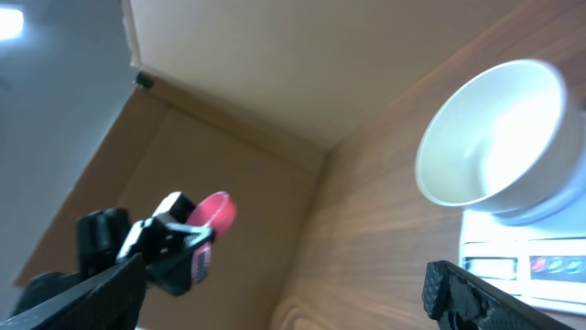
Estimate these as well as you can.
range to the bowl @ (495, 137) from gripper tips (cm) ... 38
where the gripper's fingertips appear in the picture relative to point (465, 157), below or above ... below
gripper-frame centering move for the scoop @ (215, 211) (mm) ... 111 left; 172 down
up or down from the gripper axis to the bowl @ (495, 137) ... down
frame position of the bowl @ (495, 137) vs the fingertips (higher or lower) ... higher
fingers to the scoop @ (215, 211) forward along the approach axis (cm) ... 29
